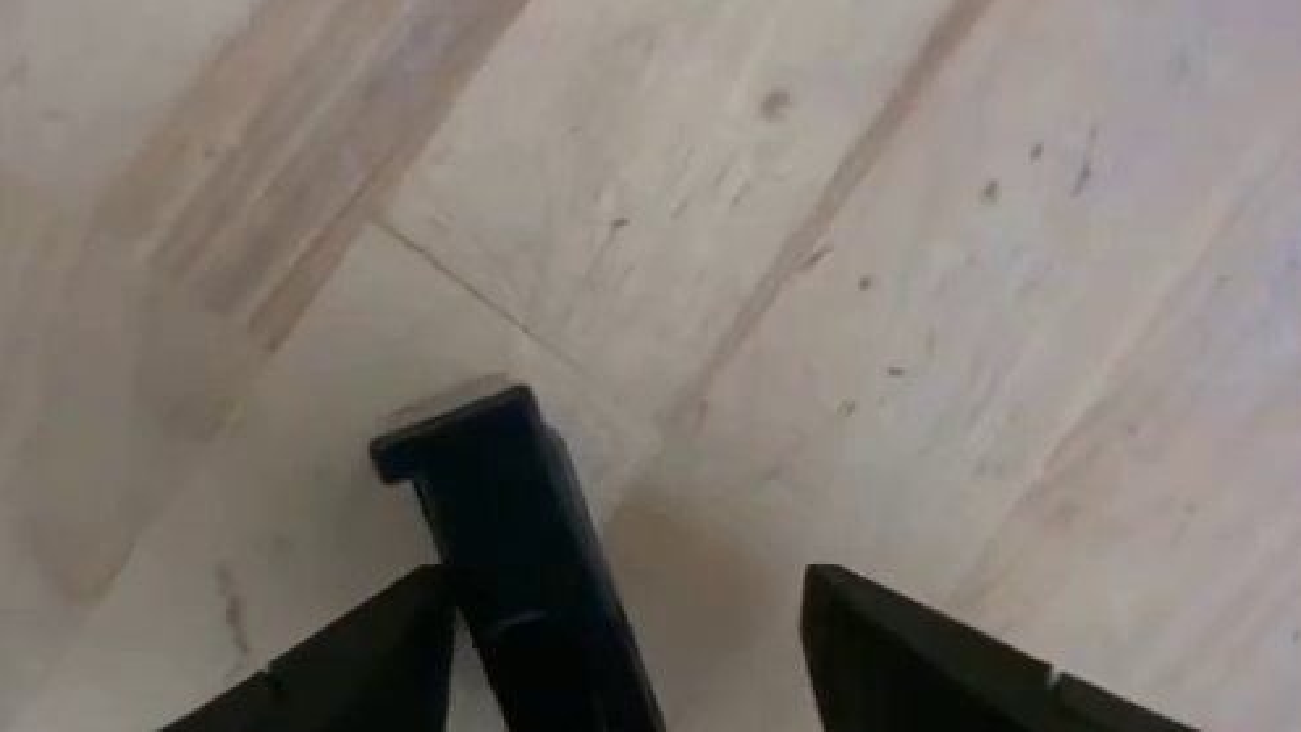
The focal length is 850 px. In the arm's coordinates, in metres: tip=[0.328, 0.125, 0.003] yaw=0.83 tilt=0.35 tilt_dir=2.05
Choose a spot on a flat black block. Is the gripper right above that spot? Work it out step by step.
Flat black block: at (554, 688)
Spot straight below the gripper: (625, 596)
Offset right in the picture ≈ -0.010 m
Offset up in the picture ≈ -0.009 m
Picture right, in the arm's axes = (cos(yaw), sin(yaw)) = (cos(0.83), sin(0.83)) = (0.675, 0.738)
Picture up, in the arm's axes = (-sin(yaw), cos(yaw)) = (-0.738, 0.675)
Move = offset right · picture right + offset up · picture up = -0.010 · (0.675, 0.738) + (-0.009) · (-0.738, 0.675) = (0.000, -0.013) m
Goal = tip + move = (0.328, 0.125) + (0.000, -0.013) = (0.328, 0.112) m
Length of the move = √(0.000² + (-0.013)²) = 0.013 m
Lined up (within 0.02 m)? 0.013 < 0.02, so yes
